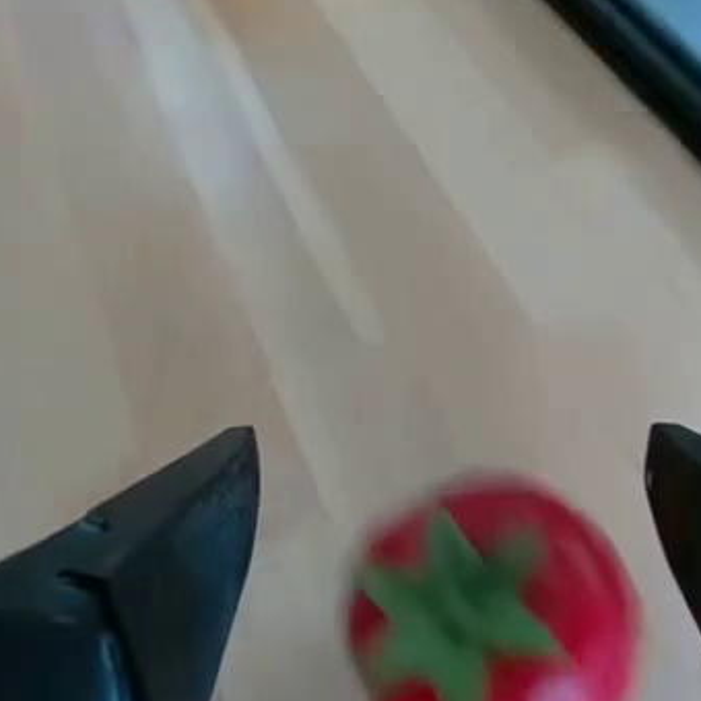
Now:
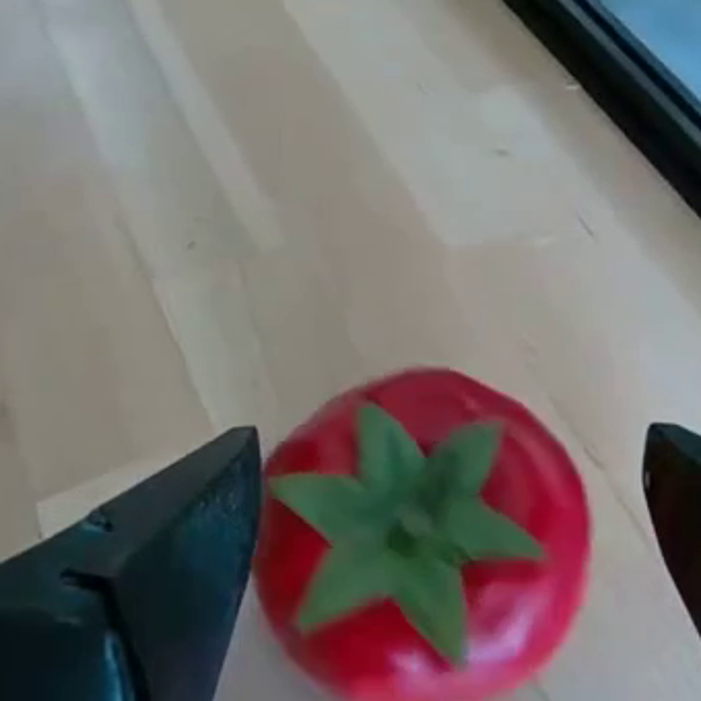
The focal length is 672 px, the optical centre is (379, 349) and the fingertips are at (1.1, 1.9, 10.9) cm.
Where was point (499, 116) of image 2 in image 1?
[587, 179]
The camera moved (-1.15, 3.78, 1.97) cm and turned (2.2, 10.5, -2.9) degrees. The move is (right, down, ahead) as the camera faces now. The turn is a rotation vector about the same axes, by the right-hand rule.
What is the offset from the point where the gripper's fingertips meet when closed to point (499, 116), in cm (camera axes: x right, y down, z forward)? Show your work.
Match in image 1: (587, 179)
Lens distortion: small
Without the rotation = (587, 179) rotated by (-2.2, -10.5, 2.9) degrees = (464, 219)
Shift in y = 219 − 116 = 103 px
Pixels from centre = 219 − 349 = -130 px
Depth = (focal length × move down − pixels from centre × move ahead) / shift = (672 × 3.78 − (-130) × 1.97) / 103 = (2540.16 − (-256.1)) / 103 = 2796.26 / 103 = 27.1 cm
Right of the camera = (x − centre x) × depth / focal length = (499 − 379) × 27.1 / 672 = 4.8 cm
Down from the camera = (y − centre y) × depth / focal length = (116 − 349) × 27.1 / 672 = -9.4 cm
Offset = (right, down, depth) − fingertips = (4.8, -9.4, 27.1) − (1.1, 1.9, 10.9) = (3.7, -11.3, 16.2) cm
If I closed now, would that point be between the fingertips? no
